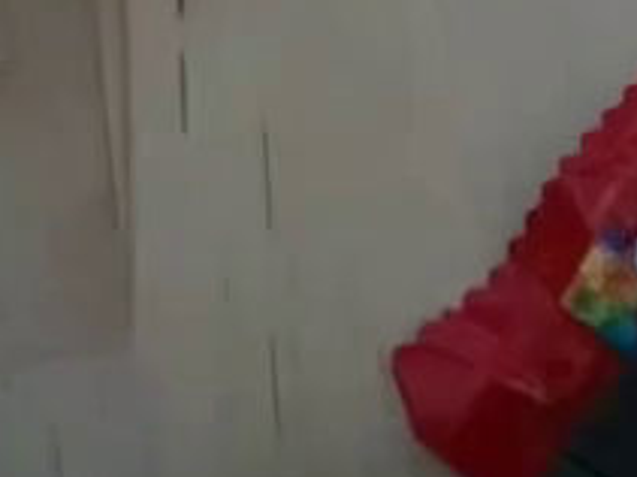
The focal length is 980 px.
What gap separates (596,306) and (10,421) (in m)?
0.06

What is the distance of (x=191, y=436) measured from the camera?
10.1cm

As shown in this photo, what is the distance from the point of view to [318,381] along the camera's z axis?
102mm

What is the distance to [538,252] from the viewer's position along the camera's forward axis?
0.10m

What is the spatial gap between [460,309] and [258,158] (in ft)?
0.09

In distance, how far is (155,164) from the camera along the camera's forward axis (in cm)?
10.8

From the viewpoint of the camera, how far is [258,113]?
0.359 ft

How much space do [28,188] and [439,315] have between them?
4.3 centimetres

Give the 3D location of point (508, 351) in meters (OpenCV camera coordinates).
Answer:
(0.020, 0.012, 0.100)

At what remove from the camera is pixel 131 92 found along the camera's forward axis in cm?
11.1

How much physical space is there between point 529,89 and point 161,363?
48 mm

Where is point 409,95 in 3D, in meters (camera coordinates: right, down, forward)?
(0.010, -0.016, 0.110)

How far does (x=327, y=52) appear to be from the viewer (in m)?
0.11

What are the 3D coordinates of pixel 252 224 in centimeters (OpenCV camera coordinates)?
(-0.6, -0.1, 10.6)

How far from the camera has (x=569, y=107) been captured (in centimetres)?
10.9

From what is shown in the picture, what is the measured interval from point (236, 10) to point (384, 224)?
2.9 cm

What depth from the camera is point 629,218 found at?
0.330 ft
